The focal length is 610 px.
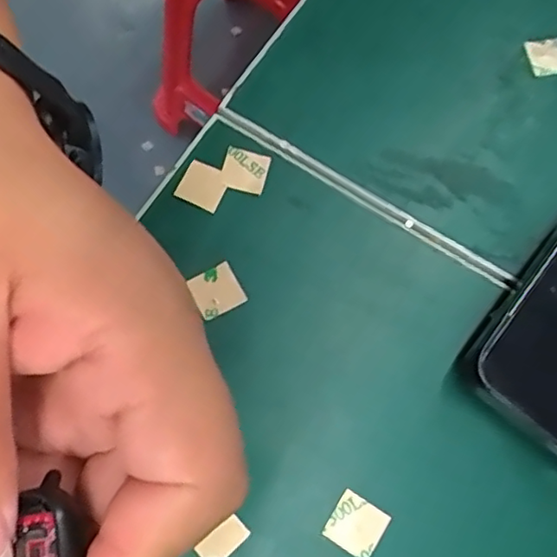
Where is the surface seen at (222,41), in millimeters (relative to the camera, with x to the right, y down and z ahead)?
(-101, -423, 1098)

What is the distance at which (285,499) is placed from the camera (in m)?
0.18

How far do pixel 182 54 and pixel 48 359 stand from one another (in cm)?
80.5

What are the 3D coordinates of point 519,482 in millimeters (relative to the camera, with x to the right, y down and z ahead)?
(72, 61, 186)

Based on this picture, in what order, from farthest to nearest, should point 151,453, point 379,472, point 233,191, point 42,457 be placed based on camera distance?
point 233,191 → point 379,472 → point 42,457 → point 151,453

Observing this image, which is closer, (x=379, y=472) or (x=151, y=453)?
(x=151, y=453)

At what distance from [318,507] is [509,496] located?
0.189 feet

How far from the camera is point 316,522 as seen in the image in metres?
0.18

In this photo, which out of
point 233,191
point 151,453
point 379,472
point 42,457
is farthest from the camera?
point 233,191

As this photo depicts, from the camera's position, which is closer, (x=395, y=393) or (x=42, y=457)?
(x=42, y=457)

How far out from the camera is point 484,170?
0.22 m

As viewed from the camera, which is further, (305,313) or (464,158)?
(464,158)

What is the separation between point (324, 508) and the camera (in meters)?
0.18

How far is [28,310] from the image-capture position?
0.12 metres

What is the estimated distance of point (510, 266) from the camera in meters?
0.21

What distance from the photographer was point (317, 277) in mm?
197

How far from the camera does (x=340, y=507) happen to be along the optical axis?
0.18m

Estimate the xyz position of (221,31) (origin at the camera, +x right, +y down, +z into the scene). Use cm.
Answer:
(-10.1, -43.7, 108.7)

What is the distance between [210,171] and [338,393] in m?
0.09

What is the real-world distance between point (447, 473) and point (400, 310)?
0.05 m

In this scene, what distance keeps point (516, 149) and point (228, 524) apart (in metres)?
0.16

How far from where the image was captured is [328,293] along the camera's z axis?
0.20 m

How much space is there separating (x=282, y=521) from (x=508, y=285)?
10.7 cm
